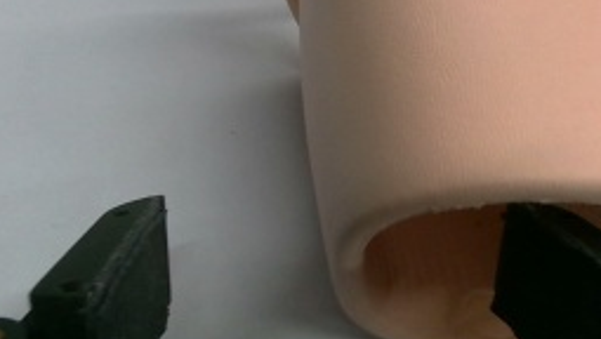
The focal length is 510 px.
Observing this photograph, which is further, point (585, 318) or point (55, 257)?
point (55, 257)

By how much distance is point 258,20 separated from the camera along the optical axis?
8.62 inches

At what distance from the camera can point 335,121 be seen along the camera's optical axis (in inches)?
3.45

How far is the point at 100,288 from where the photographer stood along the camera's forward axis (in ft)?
0.21

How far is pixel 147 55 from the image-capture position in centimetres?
18.4

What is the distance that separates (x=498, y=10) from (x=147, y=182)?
0.337 feet

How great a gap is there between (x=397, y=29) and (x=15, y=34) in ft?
0.48

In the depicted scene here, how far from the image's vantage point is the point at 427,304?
0.13m

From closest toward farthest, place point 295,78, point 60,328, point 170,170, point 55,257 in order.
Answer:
1. point 60,328
2. point 55,257
3. point 170,170
4. point 295,78

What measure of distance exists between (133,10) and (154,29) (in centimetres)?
1.3

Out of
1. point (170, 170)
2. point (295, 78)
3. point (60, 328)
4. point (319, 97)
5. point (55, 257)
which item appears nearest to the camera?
point (60, 328)

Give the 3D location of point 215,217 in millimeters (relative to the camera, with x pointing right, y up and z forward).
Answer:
(-24, -14, 143)

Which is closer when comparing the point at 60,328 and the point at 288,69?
the point at 60,328

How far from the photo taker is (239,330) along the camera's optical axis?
122 millimetres

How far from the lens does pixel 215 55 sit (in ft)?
0.64

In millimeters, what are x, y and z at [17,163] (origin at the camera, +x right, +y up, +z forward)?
(-77, 2, 138)

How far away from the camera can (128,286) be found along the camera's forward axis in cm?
7.3

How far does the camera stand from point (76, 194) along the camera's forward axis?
13.6 centimetres

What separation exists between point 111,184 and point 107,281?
80 mm

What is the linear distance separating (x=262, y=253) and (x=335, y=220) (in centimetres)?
6.0

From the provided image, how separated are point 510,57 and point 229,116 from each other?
112mm

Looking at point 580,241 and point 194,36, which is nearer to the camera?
point 580,241

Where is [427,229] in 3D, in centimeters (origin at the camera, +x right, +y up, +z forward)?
(3.5, -1.7, 14.3)
